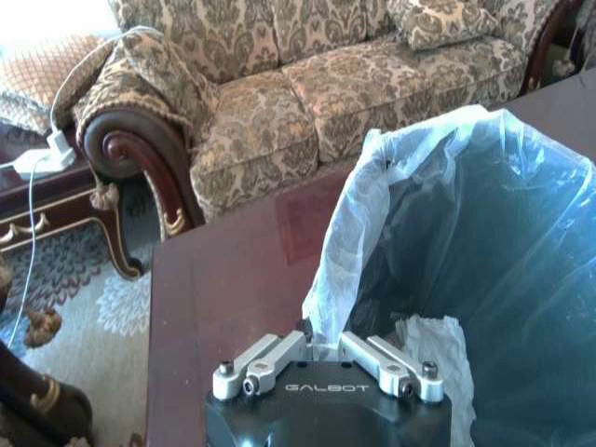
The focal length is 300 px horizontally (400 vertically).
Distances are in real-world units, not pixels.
The distance separating pixel (x=553, y=98) and pixel (x=61, y=63) is roughly 194.1 centimetres.
The estimated depth of pixel (x=248, y=335) from the camera is 63.0 centimetres.
Measured from the camera, pixel (x=222, y=191) is 122.2 centimetres away.
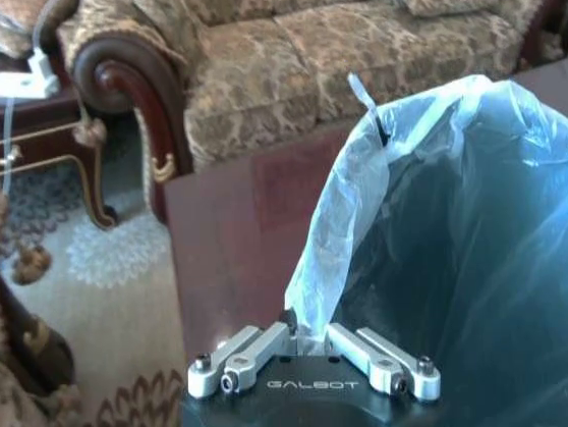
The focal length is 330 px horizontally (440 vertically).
The distance separating pixel (x=233, y=60) and pixel (x=273, y=138) is roughly 29.7 centimetres.
The estimated depth of pixel (x=124, y=399) from the camera is 106.3 centimetres.
Measured from the camera, pixel (x=433, y=248) is 31.7 centimetres away.
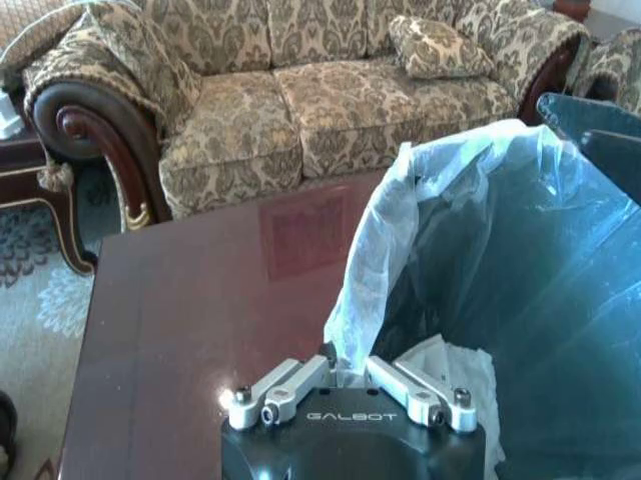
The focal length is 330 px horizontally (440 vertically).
The distance separating pixel (x=591, y=364) and pixel (x=488, y=61) is roughly 159.8 centimetres.
The estimated depth of pixel (x=591, y=364) from the camera is 26.8 centimetres.
Measured from the camera, pixel (x=66, y=61) is 102.9 centimetres away.
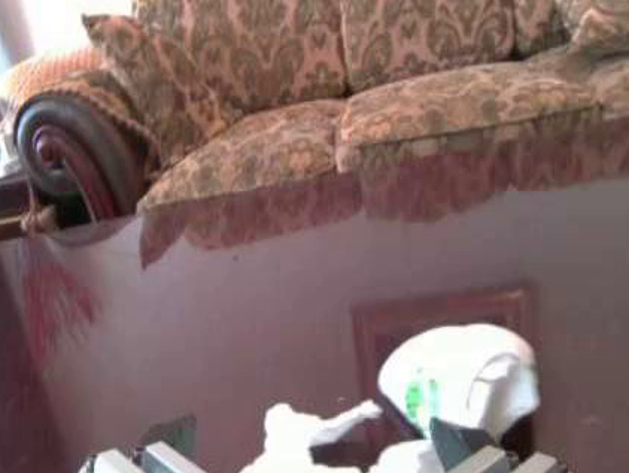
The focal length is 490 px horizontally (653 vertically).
The distance separating pixel (x=149, y=81) and pixel (x=331, y=354) is roughly 109.7 centimetres.
The estimated depth of pixel (x=371, y=17) from the camera is 160.6 centimetres.
Measured from the camera, pixel (x=30, y=396) is 43.0 centimetres away.
